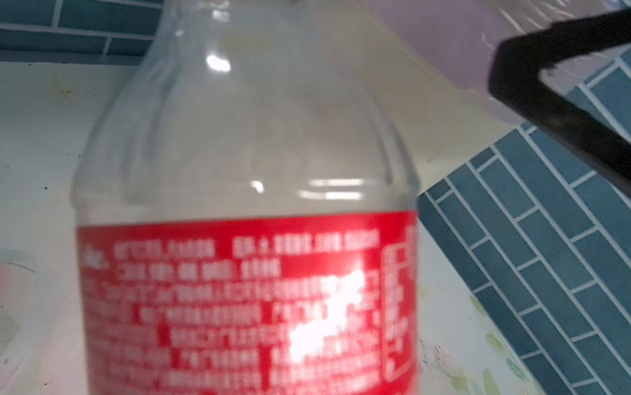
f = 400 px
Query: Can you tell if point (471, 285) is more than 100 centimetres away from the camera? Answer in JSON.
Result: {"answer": false}
